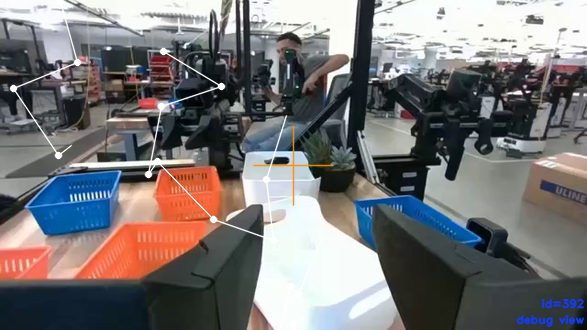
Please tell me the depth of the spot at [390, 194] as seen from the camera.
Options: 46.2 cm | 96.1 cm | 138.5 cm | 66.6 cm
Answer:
66.6 cm
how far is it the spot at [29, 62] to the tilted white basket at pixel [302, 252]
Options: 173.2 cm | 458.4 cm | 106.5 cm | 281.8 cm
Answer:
458.4 cm
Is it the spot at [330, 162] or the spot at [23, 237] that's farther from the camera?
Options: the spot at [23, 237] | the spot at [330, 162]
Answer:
the spot at [330, 162]
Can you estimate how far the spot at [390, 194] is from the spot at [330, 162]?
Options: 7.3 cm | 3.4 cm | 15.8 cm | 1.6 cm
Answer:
15.8 cm
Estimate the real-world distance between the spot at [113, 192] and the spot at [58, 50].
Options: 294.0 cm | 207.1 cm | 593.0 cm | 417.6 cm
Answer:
417.6 cm
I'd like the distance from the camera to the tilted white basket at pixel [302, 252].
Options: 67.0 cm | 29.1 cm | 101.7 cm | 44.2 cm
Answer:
44.2 cm
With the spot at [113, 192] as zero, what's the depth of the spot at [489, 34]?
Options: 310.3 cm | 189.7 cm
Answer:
310.3 cm
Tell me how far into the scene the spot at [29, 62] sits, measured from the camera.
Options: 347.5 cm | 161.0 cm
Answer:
347.5 cm
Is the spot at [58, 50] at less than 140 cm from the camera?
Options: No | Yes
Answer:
No
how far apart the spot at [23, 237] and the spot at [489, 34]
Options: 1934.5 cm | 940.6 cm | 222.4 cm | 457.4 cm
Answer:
457.4 cm
